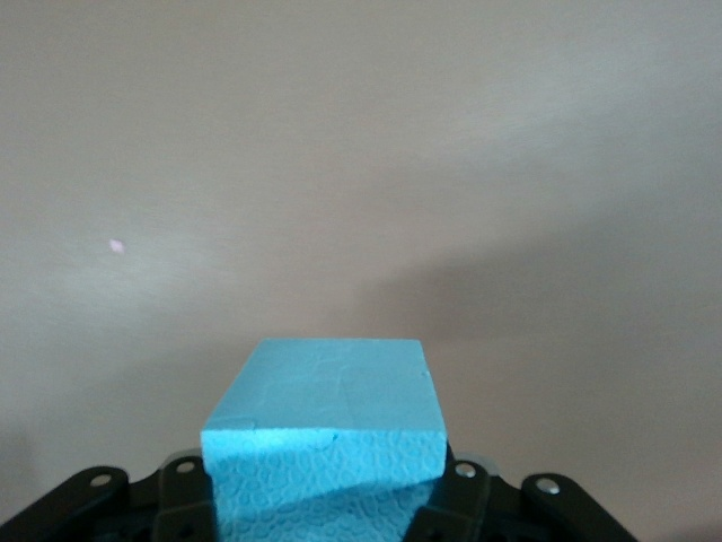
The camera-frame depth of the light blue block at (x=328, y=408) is 11.7cm.
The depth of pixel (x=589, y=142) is 29.3cm.
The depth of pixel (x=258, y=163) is 28.3cm.
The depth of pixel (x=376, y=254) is 29.5cm.
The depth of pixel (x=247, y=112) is 27.9cm.
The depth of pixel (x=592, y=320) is 30.9cm.
